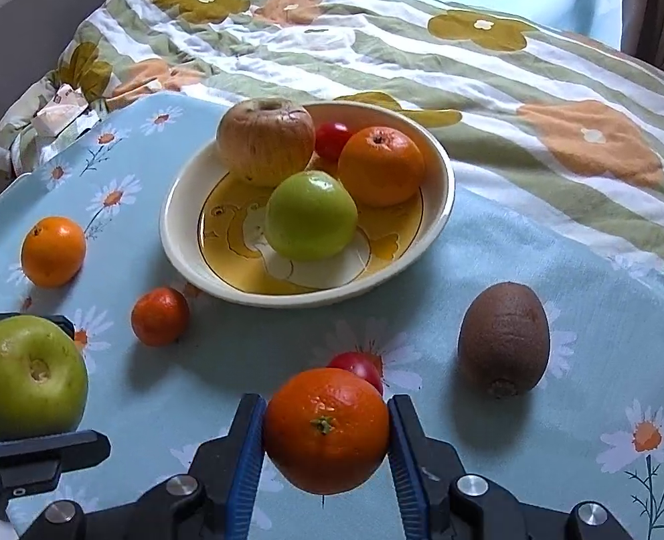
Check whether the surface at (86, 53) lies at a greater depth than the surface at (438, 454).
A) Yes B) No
A

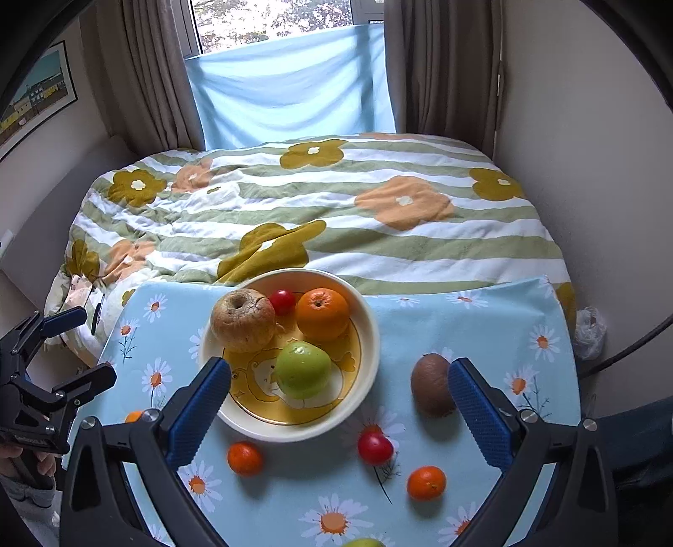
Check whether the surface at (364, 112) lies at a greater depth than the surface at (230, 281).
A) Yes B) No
A

